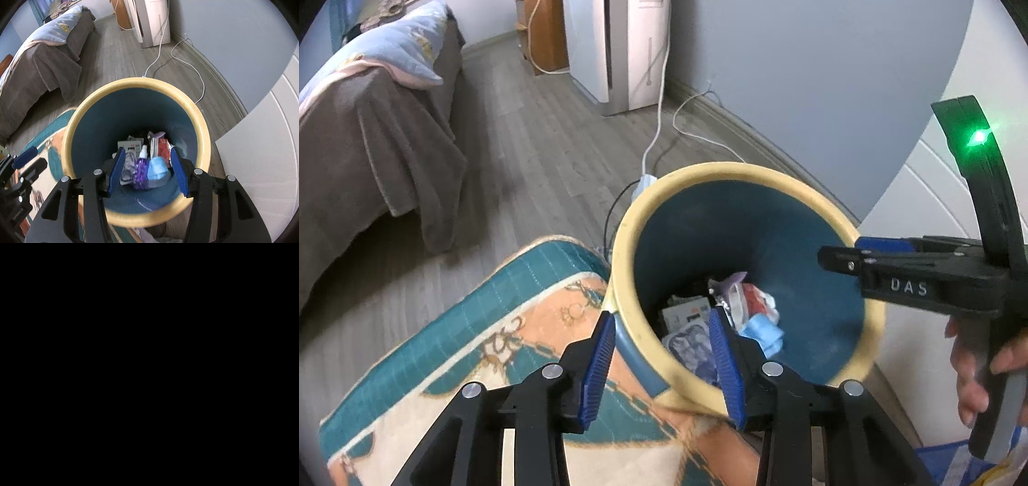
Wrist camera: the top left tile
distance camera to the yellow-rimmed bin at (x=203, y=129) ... 6.1 inches
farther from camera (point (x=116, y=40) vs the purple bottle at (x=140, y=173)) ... point (x=116, y=40)
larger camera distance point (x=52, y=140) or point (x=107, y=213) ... point (x=52, y=140)
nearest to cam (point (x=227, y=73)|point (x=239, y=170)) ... point (x=239, y=170)
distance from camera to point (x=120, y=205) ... 6.3 inches
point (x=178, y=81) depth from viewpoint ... 21.0 inches
